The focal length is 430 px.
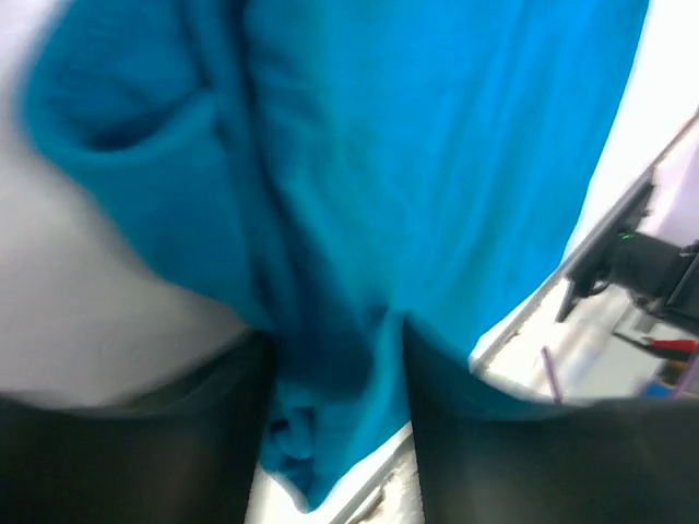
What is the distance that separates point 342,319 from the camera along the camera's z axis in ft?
0.446

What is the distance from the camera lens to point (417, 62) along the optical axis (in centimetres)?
13.0

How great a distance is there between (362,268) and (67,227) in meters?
0.084

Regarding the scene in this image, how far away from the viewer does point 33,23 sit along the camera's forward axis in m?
0.066

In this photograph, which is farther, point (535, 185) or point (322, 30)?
point (535, 185)

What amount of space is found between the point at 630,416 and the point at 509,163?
19.3 cm

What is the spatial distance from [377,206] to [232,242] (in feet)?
0.169

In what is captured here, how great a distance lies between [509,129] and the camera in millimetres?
194

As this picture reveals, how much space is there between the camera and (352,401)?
0.491 feet

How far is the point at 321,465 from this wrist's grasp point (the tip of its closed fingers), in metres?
0.055

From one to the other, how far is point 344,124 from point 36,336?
8.8 cm

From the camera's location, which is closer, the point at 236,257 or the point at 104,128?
the point at 104,128

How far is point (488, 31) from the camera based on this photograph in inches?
5.87

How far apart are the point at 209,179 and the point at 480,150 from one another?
121 millimetres

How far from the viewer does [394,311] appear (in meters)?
0.165

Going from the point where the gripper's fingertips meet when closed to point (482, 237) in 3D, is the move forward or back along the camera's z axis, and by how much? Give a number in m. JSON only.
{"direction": "forward", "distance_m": 0.063}

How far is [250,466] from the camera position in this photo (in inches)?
3.59

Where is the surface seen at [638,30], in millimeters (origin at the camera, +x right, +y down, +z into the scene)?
(166, -139, 248)

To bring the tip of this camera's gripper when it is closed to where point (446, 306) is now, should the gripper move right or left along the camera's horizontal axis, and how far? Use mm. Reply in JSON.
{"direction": "right", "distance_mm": 51}

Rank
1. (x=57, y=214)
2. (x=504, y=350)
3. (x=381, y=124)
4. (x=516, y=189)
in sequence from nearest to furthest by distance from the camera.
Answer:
(x=57, y=214) < (x=381, y=124) < (x=516, y=189) < (x=504, y=350)

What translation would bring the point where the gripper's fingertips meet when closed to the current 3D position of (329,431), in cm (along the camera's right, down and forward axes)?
(-0.2, 3.6, 0.6)

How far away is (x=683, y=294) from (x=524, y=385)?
0.187 m

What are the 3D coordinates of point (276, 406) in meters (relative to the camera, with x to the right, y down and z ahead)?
(-0.022, 0.039, 0.118)

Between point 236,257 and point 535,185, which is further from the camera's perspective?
point 535,185

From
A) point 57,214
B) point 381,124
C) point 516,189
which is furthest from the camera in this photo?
point 516,189

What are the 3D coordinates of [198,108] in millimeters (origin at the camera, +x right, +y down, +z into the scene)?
(-35, -35, 94)

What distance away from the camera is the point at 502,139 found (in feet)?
0.633
